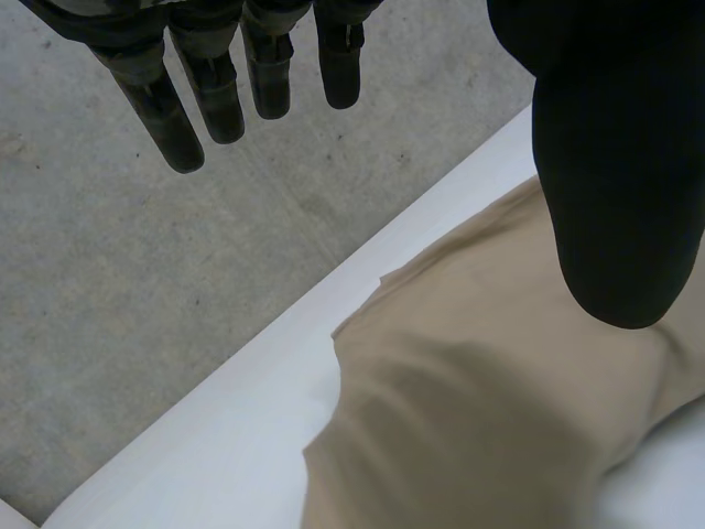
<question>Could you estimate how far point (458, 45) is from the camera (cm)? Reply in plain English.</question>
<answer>Point (458, 45) is at a depth of 79 centimetres.</answer>
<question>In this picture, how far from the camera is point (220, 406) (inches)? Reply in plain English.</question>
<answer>The distance from the camera to point (220, 406) is 22 inches.</answer>
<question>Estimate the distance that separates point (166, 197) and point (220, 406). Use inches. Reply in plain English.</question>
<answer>Taking depth into account, point (166, 197) and point (220, 406) are 12 inches apart.</answer>
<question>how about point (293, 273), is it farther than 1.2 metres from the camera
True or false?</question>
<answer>False.</answer>
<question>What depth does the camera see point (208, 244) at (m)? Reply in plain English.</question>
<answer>Point (208, 244) lies at roughly 0.66 metres from the camera.</answer>
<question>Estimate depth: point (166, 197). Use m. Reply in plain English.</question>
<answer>Point (166, 197) sits 0.63 metres from the camera.</answer>
